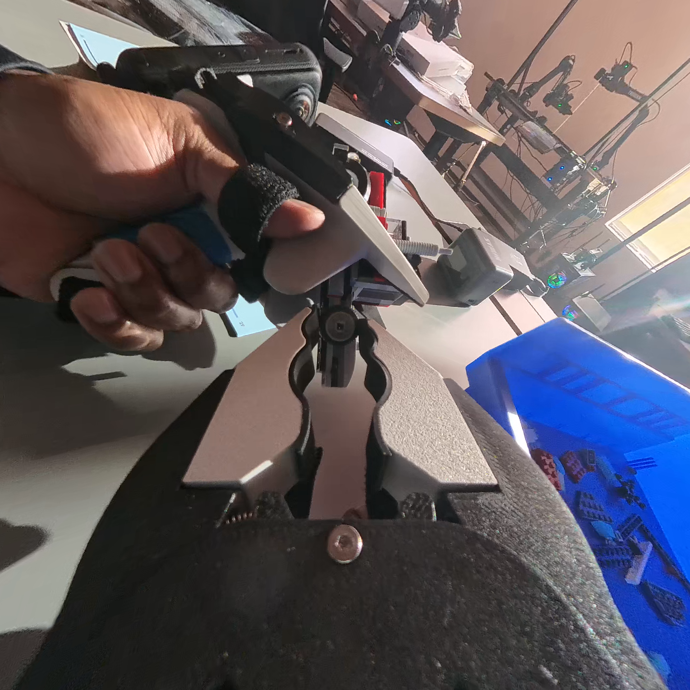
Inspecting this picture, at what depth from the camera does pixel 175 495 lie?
61 millimetres

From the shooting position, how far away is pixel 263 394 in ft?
0.28

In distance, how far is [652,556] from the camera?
0.894 feet

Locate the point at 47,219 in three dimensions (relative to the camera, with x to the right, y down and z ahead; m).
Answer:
(-0.116, -0.049, 0.113)

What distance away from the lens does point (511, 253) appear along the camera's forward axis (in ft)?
1.54

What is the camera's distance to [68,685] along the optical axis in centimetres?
3.7

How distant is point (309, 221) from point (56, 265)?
10.7cm

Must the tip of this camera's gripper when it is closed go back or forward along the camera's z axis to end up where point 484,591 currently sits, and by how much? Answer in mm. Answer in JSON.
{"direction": "back", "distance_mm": 107}

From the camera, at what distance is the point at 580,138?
2.46 m

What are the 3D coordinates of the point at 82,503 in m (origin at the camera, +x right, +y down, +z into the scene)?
(-0.108, 0.065, 0.119)

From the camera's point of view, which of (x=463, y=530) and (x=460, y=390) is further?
(x=460, y=390)

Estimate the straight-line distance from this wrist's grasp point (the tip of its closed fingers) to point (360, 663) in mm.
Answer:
128

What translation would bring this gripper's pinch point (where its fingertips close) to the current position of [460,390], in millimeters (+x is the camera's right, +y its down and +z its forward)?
(38, 29, -63)

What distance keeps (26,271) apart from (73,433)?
0.231 feet

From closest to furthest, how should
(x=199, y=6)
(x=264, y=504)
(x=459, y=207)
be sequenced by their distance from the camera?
(x=264, y=504)
(x=459, y=207)
(x=199, y=6)

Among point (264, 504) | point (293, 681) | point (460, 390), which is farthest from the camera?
point (460, 390)

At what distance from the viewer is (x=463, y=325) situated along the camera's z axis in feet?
1.11

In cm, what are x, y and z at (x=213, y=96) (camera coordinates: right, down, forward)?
(-5.9, -11.1, 13.0)

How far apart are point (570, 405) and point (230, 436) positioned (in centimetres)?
31.8

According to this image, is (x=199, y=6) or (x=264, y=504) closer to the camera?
(x=264, y=504)

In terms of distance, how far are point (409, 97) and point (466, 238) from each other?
3.092ft

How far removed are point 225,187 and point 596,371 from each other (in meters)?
0.29

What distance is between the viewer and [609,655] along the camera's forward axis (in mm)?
42

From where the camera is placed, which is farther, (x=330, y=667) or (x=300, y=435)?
(x=300, y=435)

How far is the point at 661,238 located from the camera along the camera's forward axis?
2.53m

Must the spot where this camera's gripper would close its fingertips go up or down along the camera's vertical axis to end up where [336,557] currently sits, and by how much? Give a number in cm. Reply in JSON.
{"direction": "down", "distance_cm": 5.2}

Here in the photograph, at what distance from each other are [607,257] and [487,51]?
2.50m
